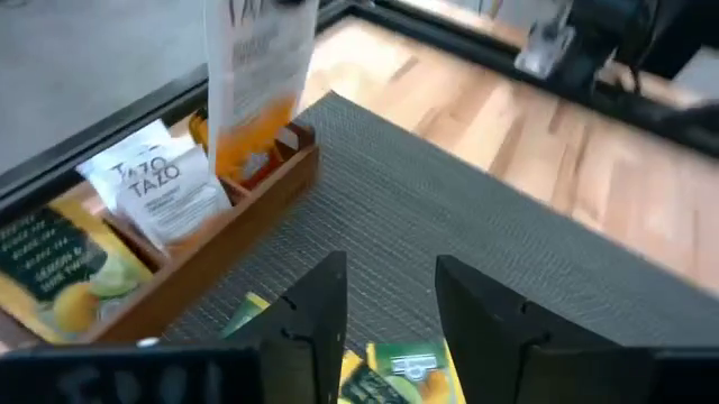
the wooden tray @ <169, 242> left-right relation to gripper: left
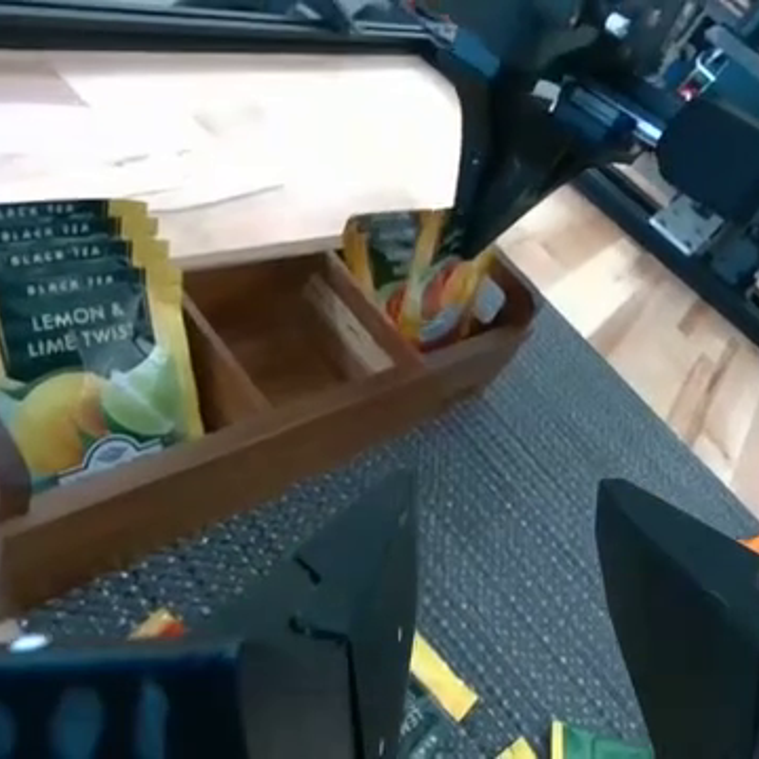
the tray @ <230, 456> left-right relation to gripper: left
